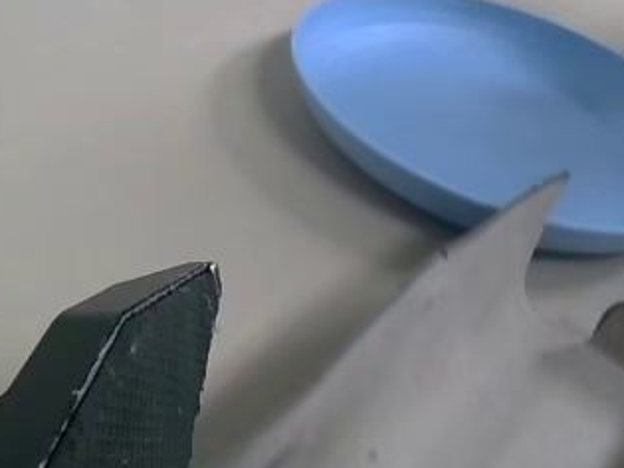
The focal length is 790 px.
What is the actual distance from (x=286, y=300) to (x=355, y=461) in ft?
0.197

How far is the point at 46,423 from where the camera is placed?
6.6 centimetres

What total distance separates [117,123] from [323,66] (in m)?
0.089

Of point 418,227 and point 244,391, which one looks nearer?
point 244,391

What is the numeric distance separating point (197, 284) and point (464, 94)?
282 millimetres

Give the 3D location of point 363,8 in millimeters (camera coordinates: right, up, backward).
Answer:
(25, 108, -372)

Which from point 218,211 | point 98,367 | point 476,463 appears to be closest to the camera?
point 98,367

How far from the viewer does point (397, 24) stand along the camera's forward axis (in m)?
0.384

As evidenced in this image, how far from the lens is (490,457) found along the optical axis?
0.202m

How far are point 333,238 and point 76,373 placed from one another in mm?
195

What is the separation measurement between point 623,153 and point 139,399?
1.014 ft

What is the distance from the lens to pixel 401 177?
26.0cm

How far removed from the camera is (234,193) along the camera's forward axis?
0.272m

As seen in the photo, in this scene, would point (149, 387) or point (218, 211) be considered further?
point (218, 211)

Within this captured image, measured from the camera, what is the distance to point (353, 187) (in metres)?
0.287

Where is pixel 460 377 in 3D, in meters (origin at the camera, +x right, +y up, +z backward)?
(0.043, -0.041, -0.221)

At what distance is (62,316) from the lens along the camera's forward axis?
8.1 cm

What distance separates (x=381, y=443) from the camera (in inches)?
7.83

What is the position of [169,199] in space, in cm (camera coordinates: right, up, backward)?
(-4.6, 1.1, -26.4)

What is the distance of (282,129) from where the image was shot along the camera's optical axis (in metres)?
0.308

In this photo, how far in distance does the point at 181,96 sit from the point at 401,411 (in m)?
0.163

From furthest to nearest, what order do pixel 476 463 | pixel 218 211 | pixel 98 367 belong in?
pixel 218 211 > pixel 476 463 > pixel 98 367

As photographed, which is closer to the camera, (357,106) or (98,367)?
(98,367)
